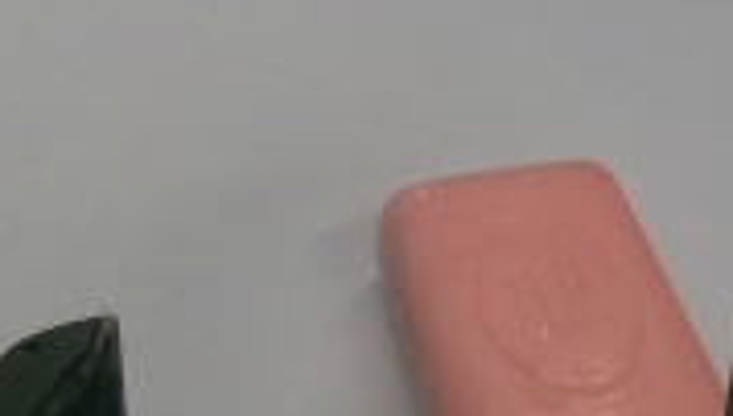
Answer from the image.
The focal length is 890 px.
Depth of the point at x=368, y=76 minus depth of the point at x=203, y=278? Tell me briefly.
Depth-wise, the point at x=368, y=76 exceeds the point at x=203, y=278 by 4.9 cm.
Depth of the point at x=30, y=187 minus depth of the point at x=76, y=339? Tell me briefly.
Depth-wise, the point at x=30, y=187 exceeds the point at x=76, y=339 by 13.3 cm.
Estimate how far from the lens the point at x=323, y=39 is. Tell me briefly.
The estimated depth of the point at x=323, y=39 from the camera is 26.5 cm.
